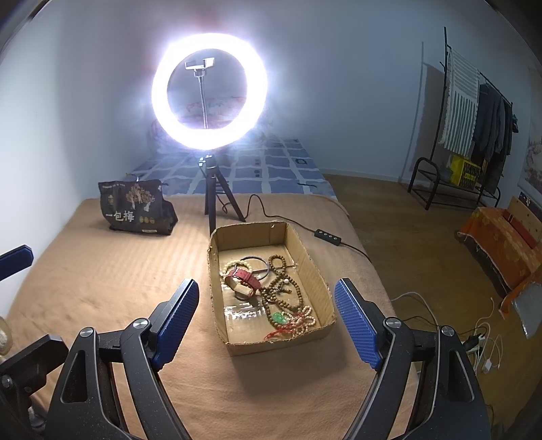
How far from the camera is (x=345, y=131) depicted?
157.5cm

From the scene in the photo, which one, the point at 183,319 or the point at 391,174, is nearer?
the point at 183,319

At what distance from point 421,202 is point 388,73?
1.18 m

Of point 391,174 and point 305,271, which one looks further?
point 391,174

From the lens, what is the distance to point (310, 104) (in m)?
1.45

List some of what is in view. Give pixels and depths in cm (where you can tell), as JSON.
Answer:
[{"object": "shallow cardboard tray", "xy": [313, 267], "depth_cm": 35.5}, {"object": "tangled brown bead strands", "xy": [283, 291]}, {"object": "tan bed blanket", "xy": [112, 281], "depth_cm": 35.7}]

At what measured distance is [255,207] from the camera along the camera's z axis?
0.63 m

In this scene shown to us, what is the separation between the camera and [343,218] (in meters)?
0.60

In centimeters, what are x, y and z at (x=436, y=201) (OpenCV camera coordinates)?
(161.0, -22.3, 147.9)

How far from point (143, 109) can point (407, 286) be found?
170.8 centimetres

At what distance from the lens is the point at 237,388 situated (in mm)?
228

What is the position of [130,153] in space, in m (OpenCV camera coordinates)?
(-0.749, -0.396, 0.926)

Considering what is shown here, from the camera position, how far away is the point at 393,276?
2.707ft

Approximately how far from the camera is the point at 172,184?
765 millimetres

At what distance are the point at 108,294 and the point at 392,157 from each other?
7.228ft

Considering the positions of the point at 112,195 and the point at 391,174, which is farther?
the point at 391,174

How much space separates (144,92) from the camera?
0.91 meters

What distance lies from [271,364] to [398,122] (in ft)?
6.78
